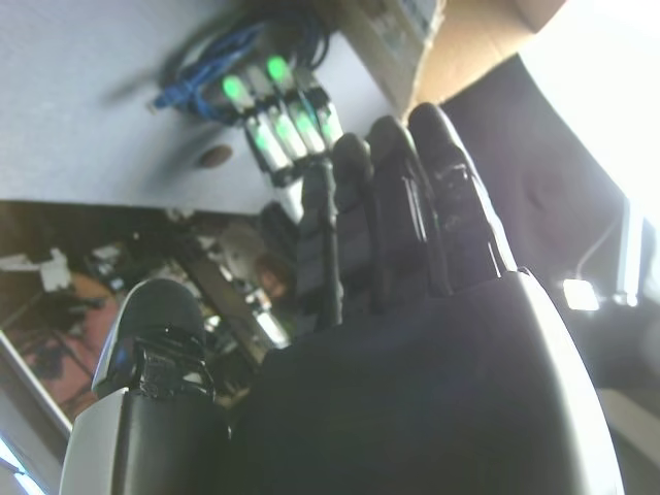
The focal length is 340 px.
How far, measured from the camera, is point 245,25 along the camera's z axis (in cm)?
31.8

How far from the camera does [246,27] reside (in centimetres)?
32.0

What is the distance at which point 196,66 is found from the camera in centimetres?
32.2

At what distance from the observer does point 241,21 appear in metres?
0.313

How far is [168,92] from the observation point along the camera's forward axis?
1.102 ft

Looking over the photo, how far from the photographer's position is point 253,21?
0.319 m

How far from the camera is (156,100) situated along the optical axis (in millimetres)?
341

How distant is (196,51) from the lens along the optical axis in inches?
12.42

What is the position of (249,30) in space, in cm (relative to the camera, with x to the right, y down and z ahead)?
(-9.9, -22.3, 32.3)

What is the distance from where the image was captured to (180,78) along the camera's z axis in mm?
330
